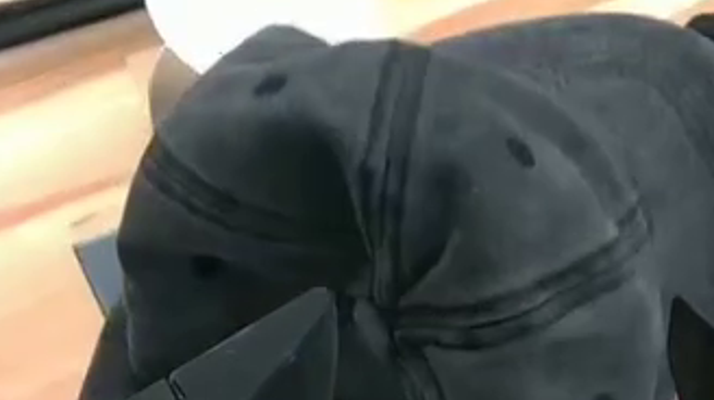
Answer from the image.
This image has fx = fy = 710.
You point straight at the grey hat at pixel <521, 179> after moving 9 mm right and 7 mm up.
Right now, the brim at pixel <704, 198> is 125 mm from the gripper tips.
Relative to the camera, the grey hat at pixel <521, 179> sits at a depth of 159 mm.
